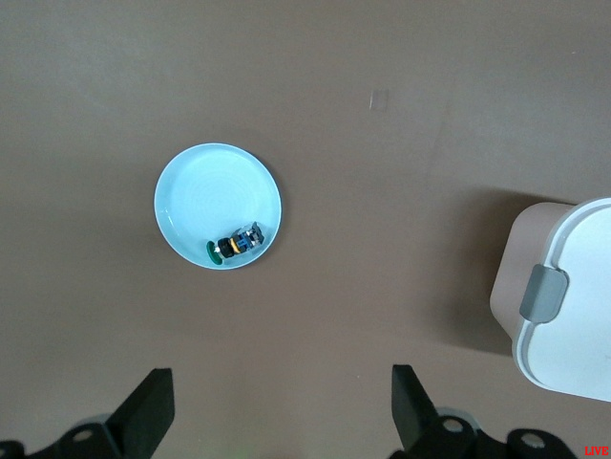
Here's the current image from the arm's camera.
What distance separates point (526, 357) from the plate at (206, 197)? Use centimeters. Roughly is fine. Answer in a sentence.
The Euclidean distance from point (526, 357) to the plate at (206, 197) measures 46 cm.
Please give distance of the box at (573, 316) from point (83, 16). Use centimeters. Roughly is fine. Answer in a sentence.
As the crow flies, the box at (573, 316) to point (83, 16) is 72 cm.
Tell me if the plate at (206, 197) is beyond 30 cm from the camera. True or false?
True.
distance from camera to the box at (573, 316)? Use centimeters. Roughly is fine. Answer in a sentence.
Measured from the camera, the box at (573, 316) is 41 cm away.
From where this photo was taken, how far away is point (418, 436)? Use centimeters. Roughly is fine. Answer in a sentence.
Along the camera's viewing axis, point (418, 436) is 11 cm out.
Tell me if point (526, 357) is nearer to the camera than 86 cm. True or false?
True.
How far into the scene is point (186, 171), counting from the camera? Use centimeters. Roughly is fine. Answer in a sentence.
Point (186, 171) has a depth from the camera of 54 cm.
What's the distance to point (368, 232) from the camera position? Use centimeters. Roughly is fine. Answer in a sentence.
Seen from the camera, point (368, 232) lies at a depth of 55 cm.
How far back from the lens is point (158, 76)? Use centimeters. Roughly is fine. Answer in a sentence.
The depth of point (158, 76) is 51 cm.
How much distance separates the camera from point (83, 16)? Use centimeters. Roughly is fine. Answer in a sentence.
Point (83, 16) has a depth from the camera of 50 cm.
